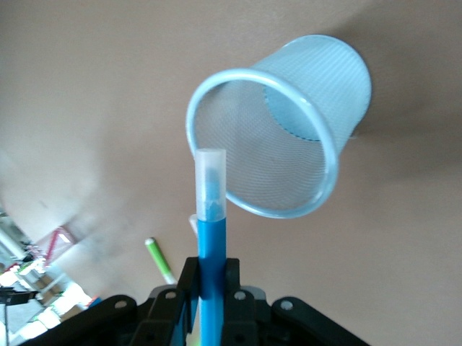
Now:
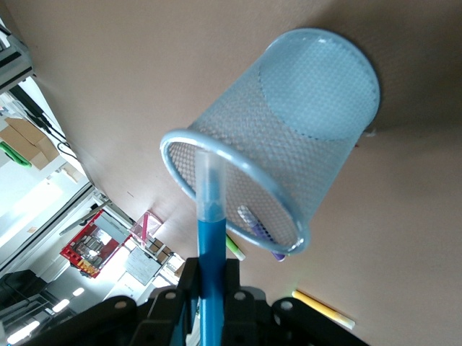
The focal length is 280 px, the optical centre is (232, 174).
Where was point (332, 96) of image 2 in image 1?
[351, 82]
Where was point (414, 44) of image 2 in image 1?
[406, 62]
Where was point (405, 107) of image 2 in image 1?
[386, 115]
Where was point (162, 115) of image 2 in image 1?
[136, 105]
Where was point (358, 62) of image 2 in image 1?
[363, 68]
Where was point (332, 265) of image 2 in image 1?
[275, 282]
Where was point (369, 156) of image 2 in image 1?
[345, 159]
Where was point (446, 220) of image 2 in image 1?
[395, 223]
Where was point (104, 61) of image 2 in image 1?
[85, 36]
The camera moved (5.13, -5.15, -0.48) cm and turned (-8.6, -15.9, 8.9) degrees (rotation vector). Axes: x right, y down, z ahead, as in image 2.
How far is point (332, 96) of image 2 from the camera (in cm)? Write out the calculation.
In image 1: (351, 82)
Lens distortion: small
Corrected for the turn = (351, 82) rotated by (8.6, 15.9, -8.9) degrees = (447, -19)
Parallax in x = 447 − 332 = 115 px
Pixels from centre = 447 − 232 = 215 px
Depth = (focal length × move right − pixels from centre × move ahead) / parallax = (280 × 5.13 − 215 × (-0.48)) / 115 = (1436.4 − (-103.2)) / 115 = 1539.6 / 115 = 13.4 cm
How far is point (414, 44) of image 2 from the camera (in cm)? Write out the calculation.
In image 1: (406, 62)
Lens distortion: small
Corrected for the turn = (406, 62) rotated by (8.6, 15.9, -8.9) degrees = (534, -74)
Parallax in x = 534 − 414 = 120 px
Pixels from centre = 534 − 232 = 302 px
Depth = (focal length × move right − pixels from centre × move ahead) / parallax = (280 × 5.13 − 302 × (-0.48)) / 120 = (1436.4 − (-144.96)) / 120 = 1581.36 / 120 = 13.2 cm
